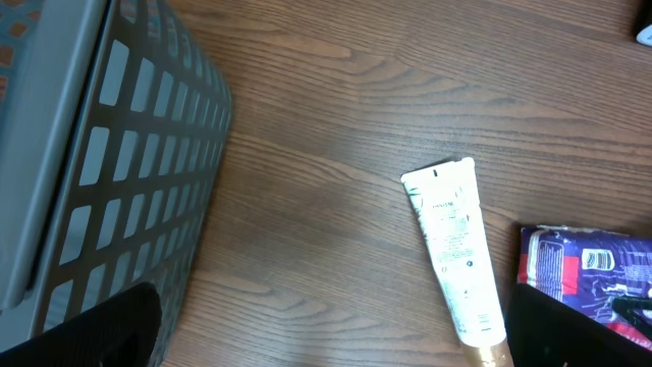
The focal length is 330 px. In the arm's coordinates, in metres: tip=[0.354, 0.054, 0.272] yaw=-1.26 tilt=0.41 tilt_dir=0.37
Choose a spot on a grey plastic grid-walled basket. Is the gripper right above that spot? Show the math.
Grey plastic grid-walled basket: pixel (109, 238)
Where the gripper would land: (333, 204)
Gap right in the picture ≈ -0.116 m
Gap up in the picture ≈ 0.002 m
Picture right, in the arm's axes = (cos(yaw), sin(yaw)) = (cos(-1.26), sin(-1.26)) = (0.306, -0.952)
Picture up, in the arm's axes = (-sin(yaw), cos(yaw)) = (0.952, 0.306)
Move = gap right · picture right + gap up · picture up = -0.116 · (0.306, -0.952) + 0.002 · (0.952, 0.306) = (-0.034, 0.111) m
Goal = tip + move = (0.354, 0.054) + (-0.034, 0.111) = (0.320, 0.165) m
Length of the move = √((-0.034)² + 0.111²) = 0.116 m
Lined up (within 0.02 m)? 0.116 ≥ 0.02, so no
